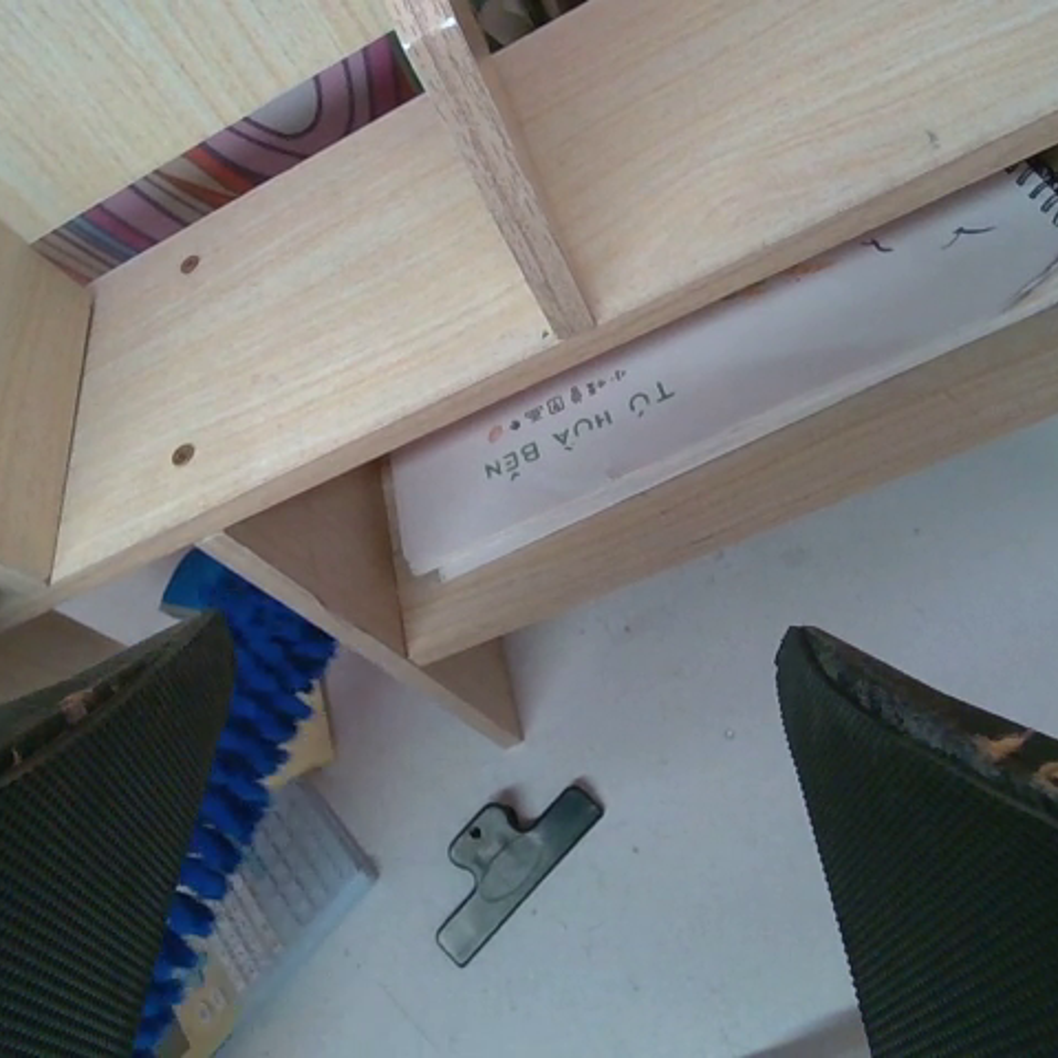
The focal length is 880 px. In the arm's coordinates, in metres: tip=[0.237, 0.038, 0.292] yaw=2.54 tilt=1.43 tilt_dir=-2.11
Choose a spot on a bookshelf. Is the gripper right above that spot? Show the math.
Bookshelf: at (583, 186)
Going straight down, the gripper lands at: (779, 893)
Gap right in the picture: about 0.007 m (as if seen from straight overhead; perspective puts the point's pixel left of the landing spot)
Gap up in the picture: about 0.160 m
Picture right, in the arm's axes = (cos(yaw), sin(yaw)) = (cos(2.54), sin(2.54)) = (-0.824, 0.566)
Picture up, in the arm's axes = (-sin(yaw), cos(yaw)) = (-0.566, -0.824)
Move = gap right * picture right + gap up * picture up = 0.007 * (-0.824, 0.566) + 0.160 * (-0.566, -0.824) = (-0.096, -0.128) m
Target = tip + move = (0.237, 0.038) + (-0.096, -0.128) = (0.141, -0.090) m
Length of the move = sqrt((-0.096)^2 + (-0.128)^2) = 0.160 m
Lined up (within 0.02 m)? 0.160 >= 0.02, so no
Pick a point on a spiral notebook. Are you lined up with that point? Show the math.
Spiral notebook: at (1008, 247)
Going straight down, the gripper lands at: (779, 893)
Gap right in the picture: about 0.133 m
Gap up in the picture: about 0.192 m
Picture right, in the arm's axes = (cos(yaw), sin(yaw)) = (cos(2.54), sin(2.54)) = (-0.824, 0.566)
Picture up, in the arm's axes = (-sin(yaw), cos(yaw)) = (-0.566, -0.824)
Move = gap right * picture right + gap up * picture up = 0.133 * (-0.824, 0.566) + 0.192 * (-0.566, -0.824) = (-0.218, -0.083) m
Target = tip + move = (0.237, 0.038) + (-0.218, -0.083) = (0.019, -0.045) m
Length of the move = sqrt((-0.218)^2 + (-0.083)^2) = 0.233 m
Lined up (within 0.02 m)? 0.233 >= 0.02, so no
